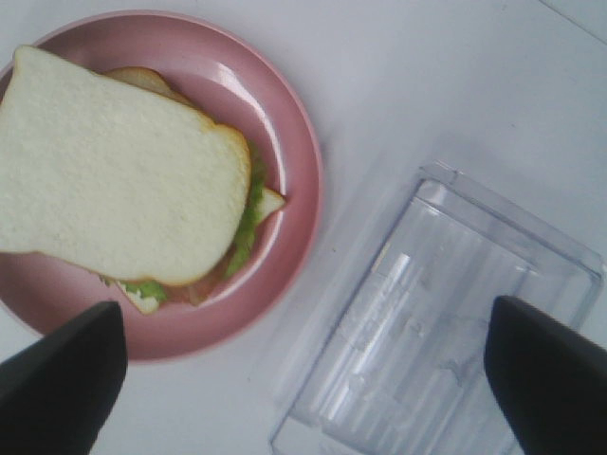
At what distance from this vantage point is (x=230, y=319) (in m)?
0.292

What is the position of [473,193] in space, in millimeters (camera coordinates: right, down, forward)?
(115, -11, 323)

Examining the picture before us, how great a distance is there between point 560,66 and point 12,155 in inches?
13.32

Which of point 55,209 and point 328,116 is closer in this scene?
point 55,209

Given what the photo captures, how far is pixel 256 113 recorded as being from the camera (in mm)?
300

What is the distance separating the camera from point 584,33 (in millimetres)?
327

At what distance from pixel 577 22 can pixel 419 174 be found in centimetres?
15.1

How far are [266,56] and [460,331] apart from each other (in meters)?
0.225

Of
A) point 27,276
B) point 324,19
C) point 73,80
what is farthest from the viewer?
point 324,19

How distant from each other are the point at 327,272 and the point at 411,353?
80mm

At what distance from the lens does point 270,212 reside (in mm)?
289

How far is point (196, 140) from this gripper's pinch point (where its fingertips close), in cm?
15.7

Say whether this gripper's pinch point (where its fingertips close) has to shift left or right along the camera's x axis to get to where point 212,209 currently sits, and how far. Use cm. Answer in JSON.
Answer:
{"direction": "left", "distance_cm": 4.9}

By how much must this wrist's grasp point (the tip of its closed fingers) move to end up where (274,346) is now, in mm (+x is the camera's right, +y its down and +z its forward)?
(-19, 58, 192)

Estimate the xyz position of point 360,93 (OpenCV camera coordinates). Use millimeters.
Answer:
(38, -77, 313)

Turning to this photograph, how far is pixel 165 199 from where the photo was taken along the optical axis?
249mm

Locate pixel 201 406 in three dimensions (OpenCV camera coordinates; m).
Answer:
(-0.066, 0.126, 0.308)

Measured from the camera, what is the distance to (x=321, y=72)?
0.310 meters

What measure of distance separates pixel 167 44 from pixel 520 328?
10.16 inches

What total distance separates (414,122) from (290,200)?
9.9 centimetres

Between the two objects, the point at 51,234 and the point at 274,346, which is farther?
the point at 274,346

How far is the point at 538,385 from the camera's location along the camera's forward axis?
0.317ft

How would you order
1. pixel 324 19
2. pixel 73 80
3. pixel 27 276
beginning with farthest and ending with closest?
pixel 324 19
pixel 27 276
pixel 73 80

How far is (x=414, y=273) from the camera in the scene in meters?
0.320

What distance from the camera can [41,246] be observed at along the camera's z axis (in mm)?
241

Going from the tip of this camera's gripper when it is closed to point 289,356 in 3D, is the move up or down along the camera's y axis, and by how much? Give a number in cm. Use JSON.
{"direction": "down", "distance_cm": 6.6}

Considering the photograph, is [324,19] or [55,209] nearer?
[55,209]
